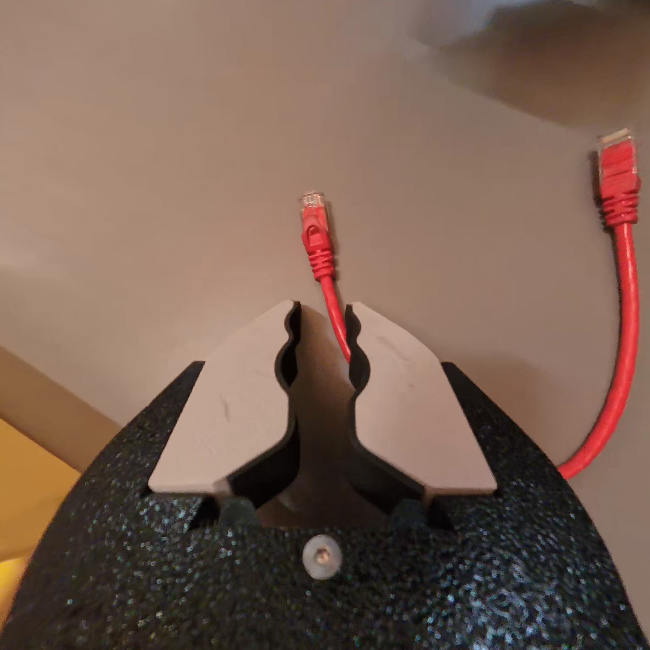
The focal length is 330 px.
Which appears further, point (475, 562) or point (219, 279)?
point (219, 279)

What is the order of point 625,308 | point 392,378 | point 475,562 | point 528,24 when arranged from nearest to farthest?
point 475,562, point 392,378, point 625,308, point 528,24

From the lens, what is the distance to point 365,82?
166 mm

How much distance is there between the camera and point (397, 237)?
0.151 m

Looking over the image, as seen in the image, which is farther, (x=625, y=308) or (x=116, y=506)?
(x=625, y=308)

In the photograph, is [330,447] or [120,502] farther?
[330,447]

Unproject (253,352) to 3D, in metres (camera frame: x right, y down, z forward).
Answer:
(-0.021, 0.009, 0.096)

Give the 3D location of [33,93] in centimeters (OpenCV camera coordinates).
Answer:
(-15.5, -12.2, 17.6)

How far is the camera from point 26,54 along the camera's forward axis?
0.592 feet

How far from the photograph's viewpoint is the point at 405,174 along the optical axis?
0.156 m

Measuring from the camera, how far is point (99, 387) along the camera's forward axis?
0.481 ft

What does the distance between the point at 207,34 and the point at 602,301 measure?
233mm

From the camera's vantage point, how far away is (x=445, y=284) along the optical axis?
5.75 inches

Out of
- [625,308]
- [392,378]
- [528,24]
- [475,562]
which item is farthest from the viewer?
[528,24]

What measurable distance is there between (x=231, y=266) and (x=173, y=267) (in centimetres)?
2.8

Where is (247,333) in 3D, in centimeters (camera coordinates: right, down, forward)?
(-2.5, 0.3, 10.5)

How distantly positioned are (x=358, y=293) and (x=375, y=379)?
0.221ft

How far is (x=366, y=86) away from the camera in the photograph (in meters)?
0.165

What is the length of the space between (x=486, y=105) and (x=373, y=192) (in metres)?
0.070

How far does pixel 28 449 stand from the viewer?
13.4 centimetres

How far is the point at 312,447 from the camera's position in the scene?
0.450 feet

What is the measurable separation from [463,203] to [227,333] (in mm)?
124

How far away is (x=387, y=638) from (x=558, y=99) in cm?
21.4
